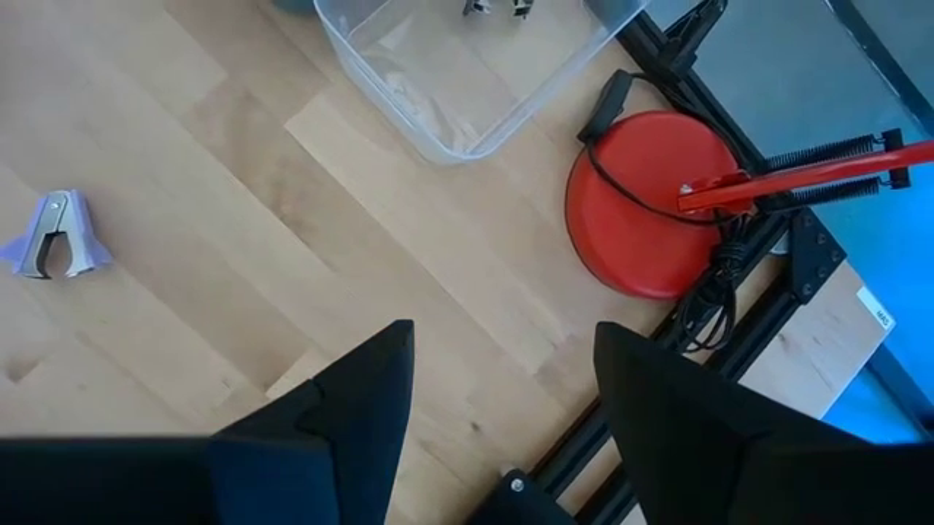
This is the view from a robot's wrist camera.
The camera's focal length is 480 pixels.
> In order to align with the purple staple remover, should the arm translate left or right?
left
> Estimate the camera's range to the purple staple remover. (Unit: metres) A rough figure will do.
0.29 m
